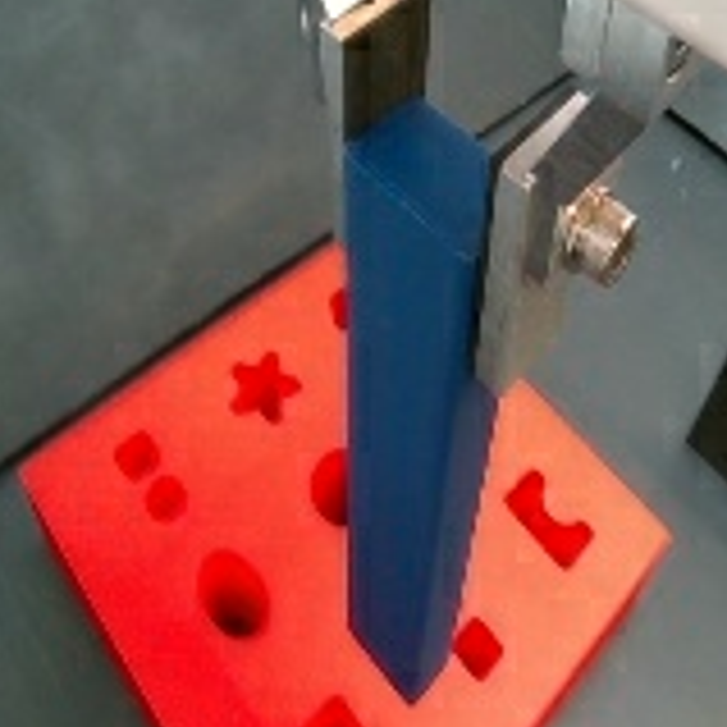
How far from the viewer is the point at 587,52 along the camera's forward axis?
10.5cm

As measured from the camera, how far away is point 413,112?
140 mm

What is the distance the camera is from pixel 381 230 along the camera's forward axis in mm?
136

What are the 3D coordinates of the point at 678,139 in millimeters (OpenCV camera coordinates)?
(274, -146, 617)

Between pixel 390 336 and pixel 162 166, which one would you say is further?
pixel 162 166

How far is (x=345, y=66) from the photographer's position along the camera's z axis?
12.8 cm

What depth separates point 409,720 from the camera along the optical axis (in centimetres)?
29.5

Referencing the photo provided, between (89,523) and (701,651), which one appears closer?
(89,523)

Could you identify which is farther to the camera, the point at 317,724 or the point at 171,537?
the point at 171,537

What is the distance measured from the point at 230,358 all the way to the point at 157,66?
6.12 inches

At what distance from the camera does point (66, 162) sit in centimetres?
41.9

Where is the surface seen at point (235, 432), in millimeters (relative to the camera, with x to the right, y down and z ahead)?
(-65, 26, 366)

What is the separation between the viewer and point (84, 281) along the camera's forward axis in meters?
0.424

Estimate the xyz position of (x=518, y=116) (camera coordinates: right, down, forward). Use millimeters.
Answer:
(133, -158, 617)

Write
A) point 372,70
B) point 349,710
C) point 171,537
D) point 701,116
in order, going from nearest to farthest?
point 372,70
point 349,710
point 171,537
point 701,116

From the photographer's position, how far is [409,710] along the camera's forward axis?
0.973 feet

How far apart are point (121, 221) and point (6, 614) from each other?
0.585 ft

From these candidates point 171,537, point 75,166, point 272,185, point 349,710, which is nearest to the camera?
point 349,710

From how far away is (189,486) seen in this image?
348mm

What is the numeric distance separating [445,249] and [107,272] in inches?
13.74

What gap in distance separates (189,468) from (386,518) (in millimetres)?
191

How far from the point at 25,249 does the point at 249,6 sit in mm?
184

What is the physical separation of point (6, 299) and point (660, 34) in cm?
38.8
